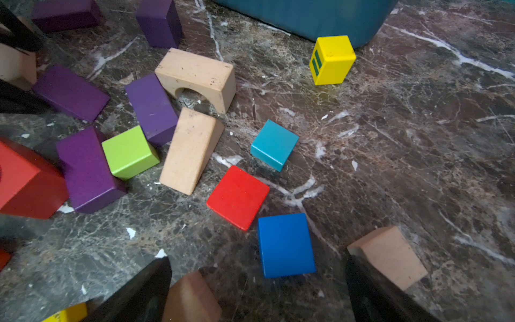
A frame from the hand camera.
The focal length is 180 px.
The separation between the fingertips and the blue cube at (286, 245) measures 2 cm.
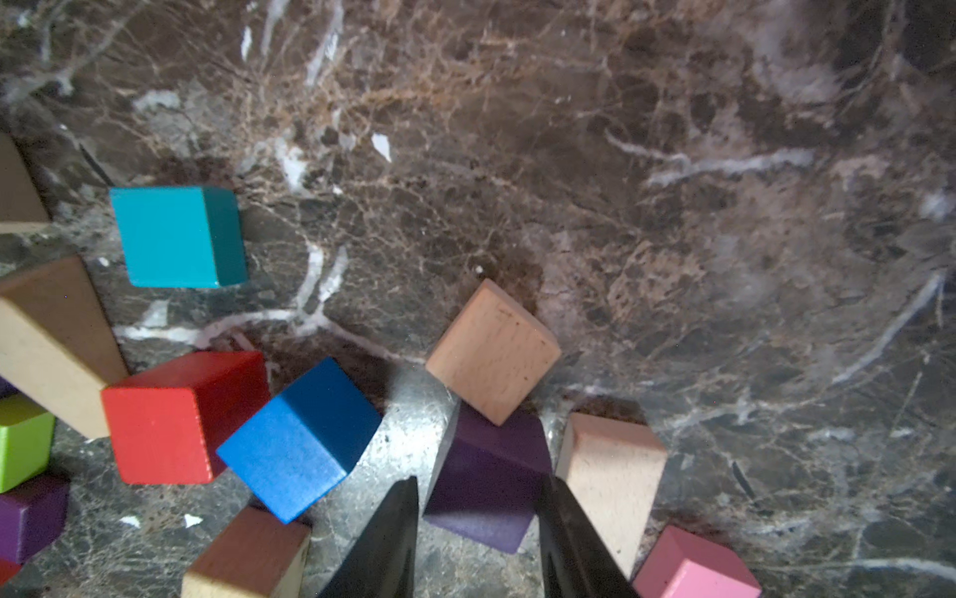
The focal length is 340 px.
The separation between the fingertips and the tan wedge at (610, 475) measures 5 cm.
